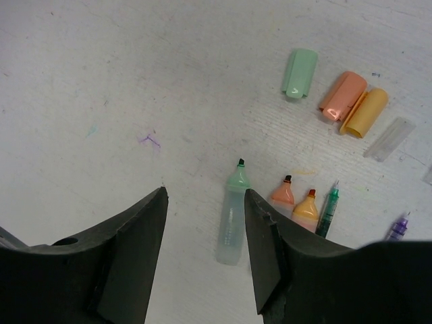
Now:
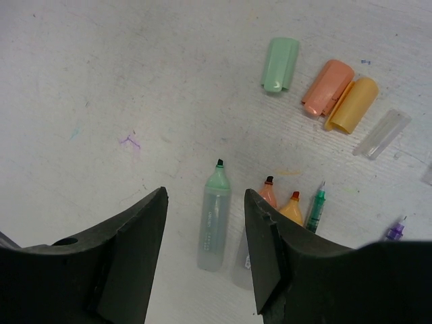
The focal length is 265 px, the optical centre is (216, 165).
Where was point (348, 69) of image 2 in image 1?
[363, 80]
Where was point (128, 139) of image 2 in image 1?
[148, 138]
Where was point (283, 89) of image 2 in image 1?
[303, 96]
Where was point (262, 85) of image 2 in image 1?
[283, 91]
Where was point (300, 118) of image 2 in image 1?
[316, 122]
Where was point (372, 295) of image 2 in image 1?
on the gripper
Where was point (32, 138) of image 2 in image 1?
[45, 135]
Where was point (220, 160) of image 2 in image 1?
[241, 160]
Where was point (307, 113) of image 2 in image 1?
[323, 118]
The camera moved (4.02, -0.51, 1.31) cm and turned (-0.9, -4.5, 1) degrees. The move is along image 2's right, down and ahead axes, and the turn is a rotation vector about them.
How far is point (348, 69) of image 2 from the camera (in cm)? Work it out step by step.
Same point in image 1: (363, 80)
Lens distortion: small
With the camera's turn undone = (363, 80) rotated by (0.9, 4.5, -1) degrees = (391, 68)
Parallax in x = 391 - 348 = 43 px
Pixels from centre = 391 - 216 = 175 px
Depth = (focal length * move right - pixels from centre * move ahead) / parallax = (265 * 4.02 - 175 * 1.31) / 43 = (1065.3 - 229.25) / 43 = 836.05 / 43 = 19.4 cm
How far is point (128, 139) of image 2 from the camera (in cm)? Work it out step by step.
Same point in image 1: (148, 138)
Lens distortion: small
With the camera's turn undone = (148, 138) rotated by (0.9, 4.5, -1) degrees = (169, 135)
Parallax in x = 169 - 128 = 41 px
Pixels from centre = 169 - 216 = -47 px
Depth = (focal length * move right - pixels from centre * move ahead) / parallax = (265 * 4.02 - (-47) * 1.31) / 41 = (1065.3 - (-61.57)) / 41 = 1126.87 / 41 = 27.5 cm
